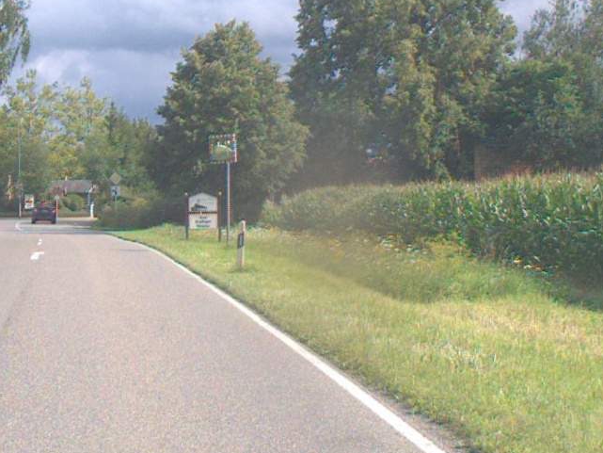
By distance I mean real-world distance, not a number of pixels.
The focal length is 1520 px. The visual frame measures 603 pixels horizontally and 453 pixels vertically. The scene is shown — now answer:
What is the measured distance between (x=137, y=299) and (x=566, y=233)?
37.1 feet

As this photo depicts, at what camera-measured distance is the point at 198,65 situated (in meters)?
77.6

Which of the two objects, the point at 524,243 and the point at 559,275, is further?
the point at 524,243

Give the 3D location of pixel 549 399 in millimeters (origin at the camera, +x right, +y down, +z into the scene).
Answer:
(1704, 1140, 10730)

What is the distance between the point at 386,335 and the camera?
15391 mm

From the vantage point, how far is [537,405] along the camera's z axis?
1038 centimetres

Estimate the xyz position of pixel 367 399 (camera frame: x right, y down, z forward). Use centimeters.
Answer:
(48, 122, 1138)

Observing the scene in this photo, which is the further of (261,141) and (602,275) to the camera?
(261,141)

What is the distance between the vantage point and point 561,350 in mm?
14923

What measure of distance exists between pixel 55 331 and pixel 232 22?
64014mm

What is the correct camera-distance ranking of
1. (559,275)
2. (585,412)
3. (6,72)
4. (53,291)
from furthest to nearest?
1. (6,72)
2. (559,275)
3. (53,291)
4. (585,412)

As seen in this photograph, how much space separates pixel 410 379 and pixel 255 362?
2.15m

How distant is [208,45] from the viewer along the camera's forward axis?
3107 inches

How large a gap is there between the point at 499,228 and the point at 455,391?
2269 cm

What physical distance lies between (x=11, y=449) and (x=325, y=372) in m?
4.67

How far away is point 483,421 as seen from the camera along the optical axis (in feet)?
32.8

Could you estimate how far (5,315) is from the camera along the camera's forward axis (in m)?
18.3

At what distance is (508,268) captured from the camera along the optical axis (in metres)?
27.8

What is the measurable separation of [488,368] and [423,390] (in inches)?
47.0

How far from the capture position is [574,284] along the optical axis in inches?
1039

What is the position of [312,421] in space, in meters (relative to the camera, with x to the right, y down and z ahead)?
(0.07, 1.26, 10.41)

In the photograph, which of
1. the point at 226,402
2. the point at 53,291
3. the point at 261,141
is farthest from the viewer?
the point at 261,141

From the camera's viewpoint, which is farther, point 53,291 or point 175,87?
point 175,87
